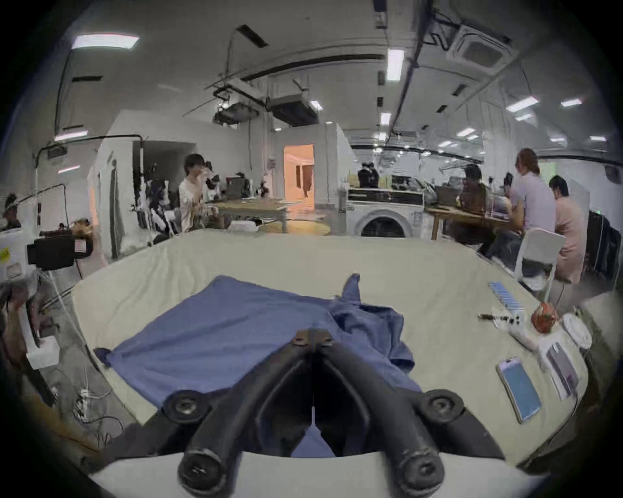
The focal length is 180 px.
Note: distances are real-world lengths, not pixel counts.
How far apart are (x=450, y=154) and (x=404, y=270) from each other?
8940 mm

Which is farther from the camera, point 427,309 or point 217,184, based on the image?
point 217,184

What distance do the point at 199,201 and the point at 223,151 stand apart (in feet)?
14.378

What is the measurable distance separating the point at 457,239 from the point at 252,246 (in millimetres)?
2032

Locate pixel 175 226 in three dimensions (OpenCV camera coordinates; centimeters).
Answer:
(-172.0, -28.8, 191.0)

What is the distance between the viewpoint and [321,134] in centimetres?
545.4

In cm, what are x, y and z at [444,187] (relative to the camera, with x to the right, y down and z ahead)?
(119.6, -55.3, 132.2)

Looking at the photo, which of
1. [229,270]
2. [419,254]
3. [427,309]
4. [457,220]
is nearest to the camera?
[427,309]

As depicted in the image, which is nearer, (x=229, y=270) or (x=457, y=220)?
(x=229, y=270)

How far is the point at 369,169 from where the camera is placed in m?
5.667

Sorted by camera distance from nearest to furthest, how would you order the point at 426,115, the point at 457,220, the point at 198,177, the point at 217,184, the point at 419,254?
the point at 419,254 → the point at 457,220 → the point at 198,177 → the point at 217,184 → the point at 426,115

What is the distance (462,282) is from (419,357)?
39.2 cm

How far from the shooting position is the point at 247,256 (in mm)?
777

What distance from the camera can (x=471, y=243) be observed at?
1524 mm

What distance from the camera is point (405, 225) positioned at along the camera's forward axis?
1252mm

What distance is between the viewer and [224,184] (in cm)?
495.2

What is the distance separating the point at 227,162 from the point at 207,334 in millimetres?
5947

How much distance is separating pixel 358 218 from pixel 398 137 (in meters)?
7.562

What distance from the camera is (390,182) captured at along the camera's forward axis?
6670mm

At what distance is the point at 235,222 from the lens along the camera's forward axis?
286.6 cm

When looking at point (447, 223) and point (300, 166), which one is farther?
point (300, 166)

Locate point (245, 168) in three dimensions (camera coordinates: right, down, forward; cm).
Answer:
(-224.2, -275.6, 568.3)

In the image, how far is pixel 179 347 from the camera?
0.279 meters
